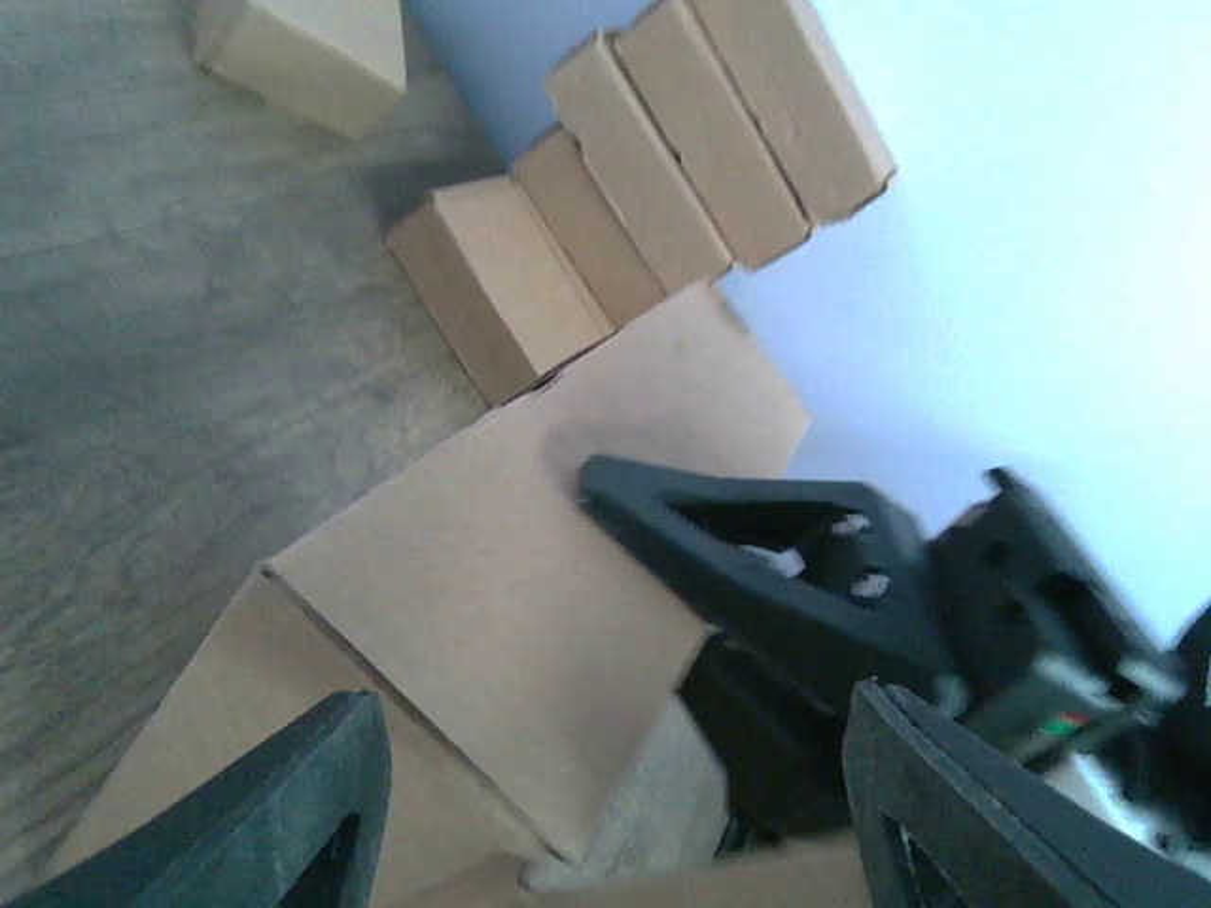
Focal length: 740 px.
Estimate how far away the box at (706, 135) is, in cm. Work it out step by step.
True size: about 5.6 cm
Opposite edges: (673, 154), (748, 113)
Apparent size = sqrt((748 - 673)^2 + (154 - 113)^2) = 85 px
Depth = focal length * true size / apparent size = 740 * 5.6 / 85 = 48.8 cm
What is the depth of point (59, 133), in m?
0.363
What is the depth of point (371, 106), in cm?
48.4
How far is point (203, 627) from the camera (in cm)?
33.6
